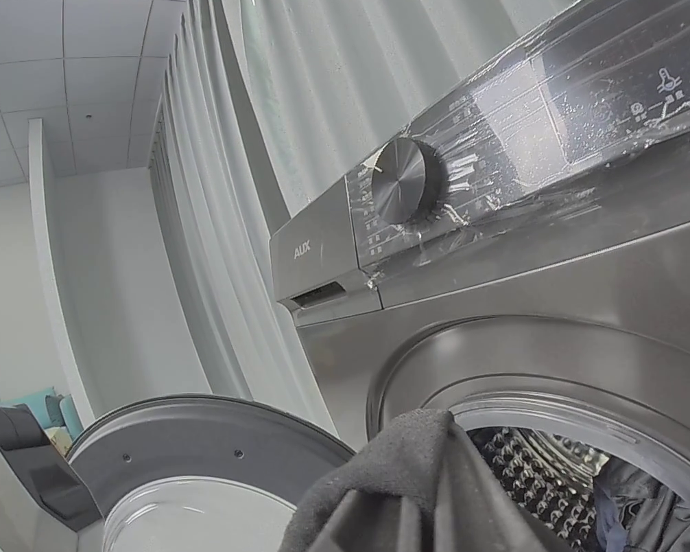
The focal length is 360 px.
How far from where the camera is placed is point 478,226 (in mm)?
196

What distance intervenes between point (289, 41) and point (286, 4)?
15.1 centimetres

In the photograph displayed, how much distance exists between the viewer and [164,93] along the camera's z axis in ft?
9.05

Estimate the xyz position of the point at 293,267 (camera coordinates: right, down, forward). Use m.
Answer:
(-0.060, -0.009, 0.416)

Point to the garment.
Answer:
(378,469)

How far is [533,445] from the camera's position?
550 mm

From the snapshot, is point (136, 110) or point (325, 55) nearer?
point (325, 55)

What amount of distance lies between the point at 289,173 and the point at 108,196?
3.58m

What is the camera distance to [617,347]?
0.16 meters

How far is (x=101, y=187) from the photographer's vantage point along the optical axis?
3.80 metres

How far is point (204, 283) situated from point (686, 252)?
2.58 m

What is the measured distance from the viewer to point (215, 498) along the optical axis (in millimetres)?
359

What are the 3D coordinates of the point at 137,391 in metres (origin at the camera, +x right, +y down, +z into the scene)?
(-2.126, 1.190, 3.438)

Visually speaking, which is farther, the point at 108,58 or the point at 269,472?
the point at 108,58

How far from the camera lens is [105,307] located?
3530 mm

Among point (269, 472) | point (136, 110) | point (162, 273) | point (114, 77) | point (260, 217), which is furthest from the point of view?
point (162, 273)

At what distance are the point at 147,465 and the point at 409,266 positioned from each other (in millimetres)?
354

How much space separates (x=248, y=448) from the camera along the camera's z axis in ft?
1.20
